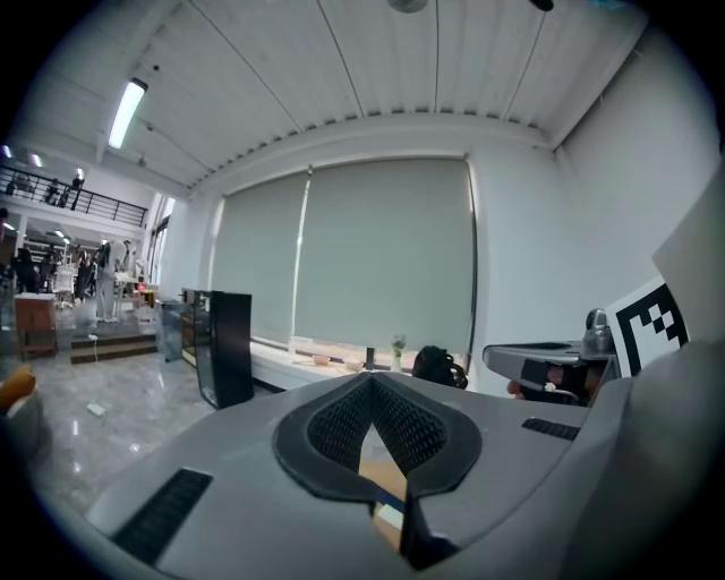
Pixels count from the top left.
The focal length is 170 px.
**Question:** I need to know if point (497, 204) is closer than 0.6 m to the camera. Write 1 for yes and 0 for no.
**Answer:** 0

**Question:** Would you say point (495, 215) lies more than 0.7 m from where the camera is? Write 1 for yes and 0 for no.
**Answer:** 1

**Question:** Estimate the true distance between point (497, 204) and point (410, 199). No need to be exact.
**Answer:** around 0.8 m

